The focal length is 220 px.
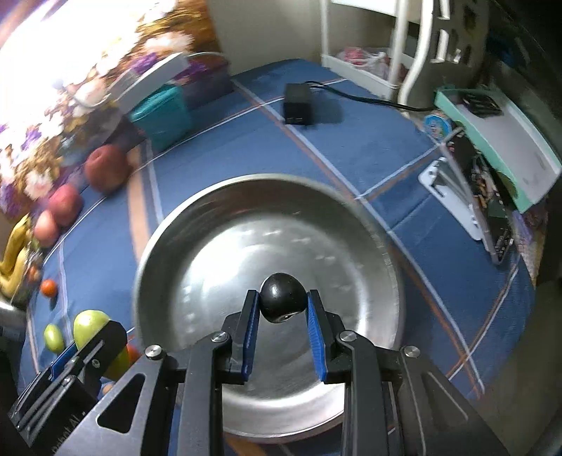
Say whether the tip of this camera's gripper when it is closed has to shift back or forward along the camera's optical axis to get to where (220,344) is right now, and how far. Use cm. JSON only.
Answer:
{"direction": "back", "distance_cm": 5.7}

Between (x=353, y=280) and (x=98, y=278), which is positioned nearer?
(x=353, y=280)

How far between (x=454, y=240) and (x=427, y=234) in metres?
0.041

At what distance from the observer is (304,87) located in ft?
0.816

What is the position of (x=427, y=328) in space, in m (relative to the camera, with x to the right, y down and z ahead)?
(0.141, 0.083, 0.157)

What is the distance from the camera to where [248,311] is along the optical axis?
9.6cm

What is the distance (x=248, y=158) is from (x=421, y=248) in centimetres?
22.3

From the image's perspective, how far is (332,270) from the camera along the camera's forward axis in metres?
0.190

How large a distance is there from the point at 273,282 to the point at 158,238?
135 mm

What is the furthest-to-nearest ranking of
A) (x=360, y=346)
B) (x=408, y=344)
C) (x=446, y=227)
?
(x=446, y=227) > (x=408, y=344) > (x=360, y=346)

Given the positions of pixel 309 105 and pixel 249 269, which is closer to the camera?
pixel 249 269

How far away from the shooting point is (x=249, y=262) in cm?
20.2

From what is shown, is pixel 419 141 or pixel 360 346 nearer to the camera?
pixel 360 346

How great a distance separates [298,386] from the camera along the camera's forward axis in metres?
0.154

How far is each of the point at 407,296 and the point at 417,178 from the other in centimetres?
14.7

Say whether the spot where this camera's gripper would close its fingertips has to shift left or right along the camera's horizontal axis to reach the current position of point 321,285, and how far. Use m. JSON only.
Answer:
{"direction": "right", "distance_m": 0.036}

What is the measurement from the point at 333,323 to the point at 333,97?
0.348 m

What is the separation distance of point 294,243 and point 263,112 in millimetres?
219

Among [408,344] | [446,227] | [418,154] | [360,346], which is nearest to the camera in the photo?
[360,346]

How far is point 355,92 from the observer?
0.297 metres

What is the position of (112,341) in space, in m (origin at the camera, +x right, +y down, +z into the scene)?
(-0.100, 0.060, 0.090)

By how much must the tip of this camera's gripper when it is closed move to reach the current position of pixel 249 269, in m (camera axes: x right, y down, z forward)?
(-0.029, -0.010, 0.070)

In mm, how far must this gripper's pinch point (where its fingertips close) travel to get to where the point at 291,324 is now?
60

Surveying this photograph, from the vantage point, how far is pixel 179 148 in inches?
10.79

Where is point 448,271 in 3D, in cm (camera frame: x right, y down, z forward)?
(17.8, 3.2, 17.5)

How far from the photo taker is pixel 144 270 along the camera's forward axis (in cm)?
17.5

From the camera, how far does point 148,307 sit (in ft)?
0.554
